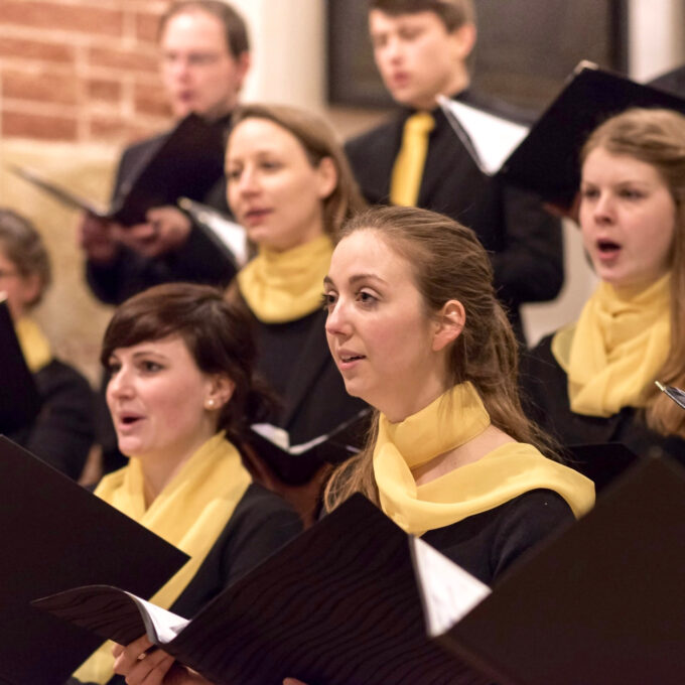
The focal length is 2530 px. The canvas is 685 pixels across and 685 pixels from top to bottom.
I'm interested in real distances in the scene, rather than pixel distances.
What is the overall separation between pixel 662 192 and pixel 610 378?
0.35m

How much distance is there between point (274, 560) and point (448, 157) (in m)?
3.08

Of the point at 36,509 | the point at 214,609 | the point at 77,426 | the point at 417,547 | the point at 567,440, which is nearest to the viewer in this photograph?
the point at 417,547

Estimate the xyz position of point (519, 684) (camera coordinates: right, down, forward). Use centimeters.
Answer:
(17, 33, 241)

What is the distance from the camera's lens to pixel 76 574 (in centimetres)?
365

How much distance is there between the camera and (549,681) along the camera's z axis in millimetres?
2443

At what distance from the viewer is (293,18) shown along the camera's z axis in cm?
810

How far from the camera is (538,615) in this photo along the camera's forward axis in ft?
7.75

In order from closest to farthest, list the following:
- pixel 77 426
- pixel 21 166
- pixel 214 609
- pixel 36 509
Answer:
pixel 214 609 < pixel 36 509 < pixel 77 426 < pixel 21 166

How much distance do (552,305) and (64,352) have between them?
1.92 meters

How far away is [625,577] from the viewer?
7.86 ft

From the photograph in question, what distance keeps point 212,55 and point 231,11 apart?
0.19m

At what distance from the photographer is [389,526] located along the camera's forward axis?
2.69m

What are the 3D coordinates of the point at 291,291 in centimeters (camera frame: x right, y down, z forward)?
(-11, -11, 538)

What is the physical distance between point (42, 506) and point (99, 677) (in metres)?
0.80

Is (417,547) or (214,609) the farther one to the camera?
(214,609)

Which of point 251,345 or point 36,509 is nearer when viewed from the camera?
point 36,509

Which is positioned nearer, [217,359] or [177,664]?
[177,664]

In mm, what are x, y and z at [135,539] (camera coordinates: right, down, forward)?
(-295, 281, 3613)

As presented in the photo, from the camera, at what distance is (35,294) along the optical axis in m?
6.84

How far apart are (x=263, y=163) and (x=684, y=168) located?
1280 millimetres

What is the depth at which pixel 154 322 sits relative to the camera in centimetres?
470

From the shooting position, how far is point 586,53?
28.9 ft
